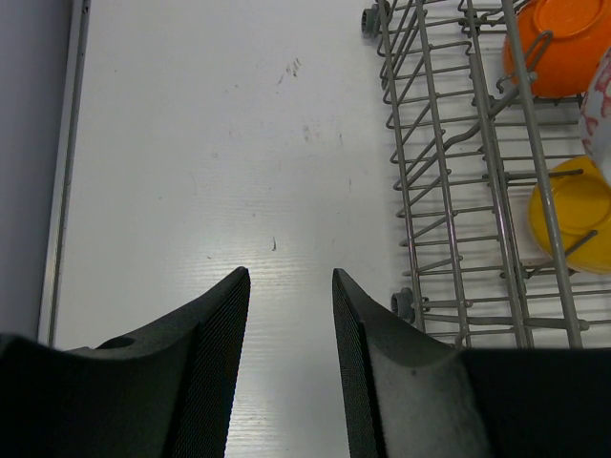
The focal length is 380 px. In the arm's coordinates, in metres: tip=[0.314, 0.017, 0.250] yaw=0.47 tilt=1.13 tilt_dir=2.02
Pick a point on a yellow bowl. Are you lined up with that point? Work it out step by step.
Yellow bowl: at (582, 196)
Going straight down, the gripper lands at: (288, 307)
Error right in the image: about 0.243 m
Error up in the image: about 0.089 m
Image right, in the arm's axes = (cos(yaw), sin(yaw)) = (cos(0.47), sin(0.47)) = (0.892, 0.453)
Image up, in the arm's axes = (-sin(yaw), cos(yaw)) = (-0.453, 0.892)
Move = error right * image right + error up * image up = 0.243 * (0.892, 0.453) + 0.089 * (-0.453, 0.892) = (0.176, 0.189) m
Target = tip + move = (0.314, 0.017) + (0.176, 0.189) = (0.490, 0.206) m
Length of the move = sqrt(0.176^2 + 0.189^2) = 0.258 m
Lined up (within 0.02 m)? 0.258 >= 0.02, so no
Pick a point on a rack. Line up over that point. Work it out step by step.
Rack: at (446, 99)
Going straight down, the gripper lands at: (288, 307)
Error right in the image: about 0.181 m
Error up in the image: about 0.243 m
Image right, in the arm's axes = (cos(yaw), sin(yaw)) = (cos(0.47), sin(0.47)) = (0.892, 0.453)
Image up, in the arm's axes = (-sin(yaw), cos(yaw)) = (-0.453, 0.892)
Move = error right * image right + error up * image up = 0.181 * (0.892, 0.453) + 0.243 * (-0.453, 0.892) = (0.051, 0.299) m
Target = tip + move = (0.314, 0.017) + (0.051, 0.299) = (0.365, 0.316) m
Length of the move = sqrt(0.051^2 + 0.299^2) = 0.303 m
Lined up before the move (within 0.02 m)? 0.303 >= 0.02, so no
